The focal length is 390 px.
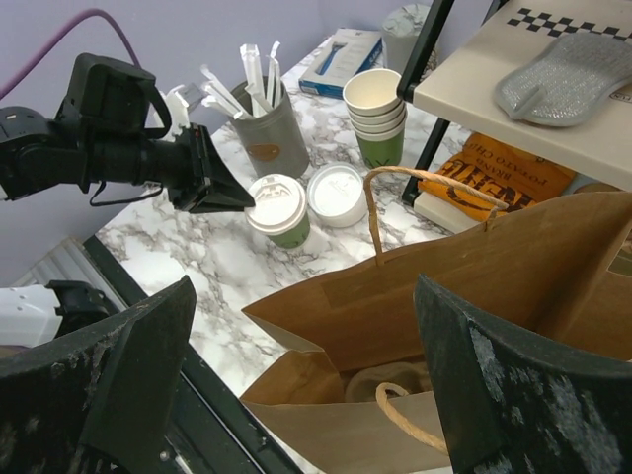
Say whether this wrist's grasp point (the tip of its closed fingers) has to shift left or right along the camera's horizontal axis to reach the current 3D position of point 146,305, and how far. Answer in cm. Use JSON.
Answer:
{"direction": "left", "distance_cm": 4.6}

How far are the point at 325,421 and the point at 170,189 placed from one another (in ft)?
1.182

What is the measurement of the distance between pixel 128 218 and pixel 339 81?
498 mm

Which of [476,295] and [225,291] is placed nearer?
[476,295]

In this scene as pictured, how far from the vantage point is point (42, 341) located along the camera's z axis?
462mm

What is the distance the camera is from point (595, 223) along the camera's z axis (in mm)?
256

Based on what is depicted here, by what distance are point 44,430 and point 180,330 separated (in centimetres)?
6.7

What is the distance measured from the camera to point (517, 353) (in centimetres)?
7.7

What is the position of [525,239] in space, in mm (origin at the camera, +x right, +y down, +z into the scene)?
(143, 0, 266)

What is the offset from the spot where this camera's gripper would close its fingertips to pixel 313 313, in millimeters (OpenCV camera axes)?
(2, 34, 131)

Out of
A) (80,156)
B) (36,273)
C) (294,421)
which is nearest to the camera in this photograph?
(294,421)

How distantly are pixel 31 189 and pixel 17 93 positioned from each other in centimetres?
32.8

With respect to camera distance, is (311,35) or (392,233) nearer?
(392,233)

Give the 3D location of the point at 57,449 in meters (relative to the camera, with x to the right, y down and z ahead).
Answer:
(-0.049, 0.040, 0.072)

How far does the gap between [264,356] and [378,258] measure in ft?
1.150

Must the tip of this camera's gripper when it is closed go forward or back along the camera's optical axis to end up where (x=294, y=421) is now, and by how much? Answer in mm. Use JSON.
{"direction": "forward", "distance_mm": 81}

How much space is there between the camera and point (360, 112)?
21.60 inches

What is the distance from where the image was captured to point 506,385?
7.8cm

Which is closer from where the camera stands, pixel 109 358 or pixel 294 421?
pixel 109 358

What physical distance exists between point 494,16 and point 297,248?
41.5 cm

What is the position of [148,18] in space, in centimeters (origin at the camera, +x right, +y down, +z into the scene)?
(-29.2, -38.0, 65.9)

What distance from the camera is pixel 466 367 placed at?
9.9 cm

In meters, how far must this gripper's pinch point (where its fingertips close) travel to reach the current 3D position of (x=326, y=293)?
0.117

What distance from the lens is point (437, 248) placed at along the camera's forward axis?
25.1 cm

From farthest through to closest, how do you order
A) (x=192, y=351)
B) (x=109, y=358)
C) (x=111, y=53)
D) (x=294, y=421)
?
1. (x=111, y=53)
2. (x=192, y=351)
3. (x=294, y=421)
4. (x=109, y=358)

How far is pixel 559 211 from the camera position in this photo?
24.7cm

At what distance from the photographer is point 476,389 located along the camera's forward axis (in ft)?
0.305
